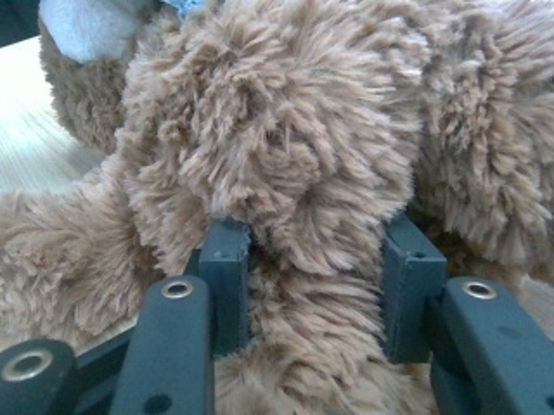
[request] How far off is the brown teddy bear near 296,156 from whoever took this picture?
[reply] 3.1 inches
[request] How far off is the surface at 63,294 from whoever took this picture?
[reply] 4.1 inches
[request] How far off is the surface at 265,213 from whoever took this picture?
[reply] 3.2 inches
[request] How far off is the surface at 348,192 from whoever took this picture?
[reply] 3.1 inches
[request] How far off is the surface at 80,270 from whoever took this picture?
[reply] 4.1 inches
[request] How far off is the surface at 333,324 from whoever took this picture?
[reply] 3.1 inches
